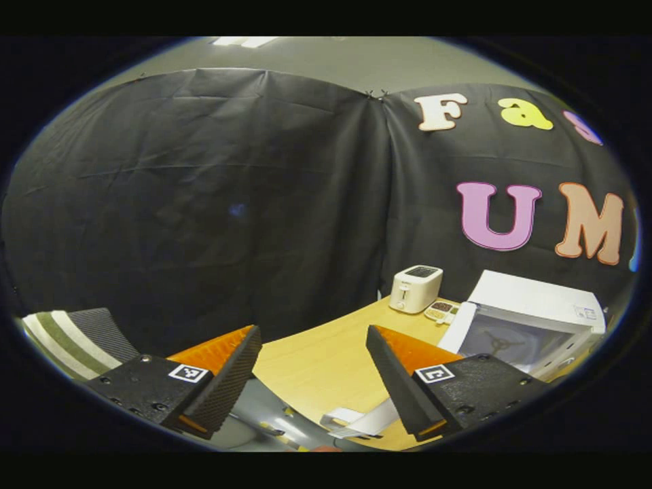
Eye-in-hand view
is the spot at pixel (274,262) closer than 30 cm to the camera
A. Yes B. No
B. No
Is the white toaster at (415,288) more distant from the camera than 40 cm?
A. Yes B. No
A. Yes
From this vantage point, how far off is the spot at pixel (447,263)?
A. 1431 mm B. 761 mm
B. 761 mm
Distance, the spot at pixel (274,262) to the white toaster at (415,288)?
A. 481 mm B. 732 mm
A. 481 mm
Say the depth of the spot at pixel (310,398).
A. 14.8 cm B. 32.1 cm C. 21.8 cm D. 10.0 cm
B. 32.1 cm
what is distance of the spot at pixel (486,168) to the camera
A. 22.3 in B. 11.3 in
A. 22.3 in
